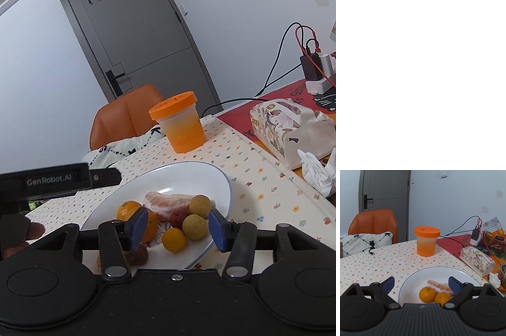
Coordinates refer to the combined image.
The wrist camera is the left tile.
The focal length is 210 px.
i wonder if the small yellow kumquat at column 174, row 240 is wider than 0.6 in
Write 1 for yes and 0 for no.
1
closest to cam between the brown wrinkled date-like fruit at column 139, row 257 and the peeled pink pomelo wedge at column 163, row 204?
Between the brown wrinkled date-like fruit at column 139, row 257 and the peeled pink pomelo wedge at column 163, row 204, the one more in the foreground is the brown wrinkled date-like fruit.
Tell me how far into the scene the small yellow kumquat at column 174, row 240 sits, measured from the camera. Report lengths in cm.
The small yellow kumquat at column 174, row 240 sits 19.4 cm from the camera.
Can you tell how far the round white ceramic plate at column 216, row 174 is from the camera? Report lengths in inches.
The round white ceramic plate at column 216, row 174 sits 9.4 in from the camera.
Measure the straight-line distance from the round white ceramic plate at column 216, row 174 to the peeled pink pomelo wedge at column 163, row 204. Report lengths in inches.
The round white ceramic plate at column 216, row 174 and the peeled pink pomelo wedge at column 163, row 204 sit about 2.9 in from each other.
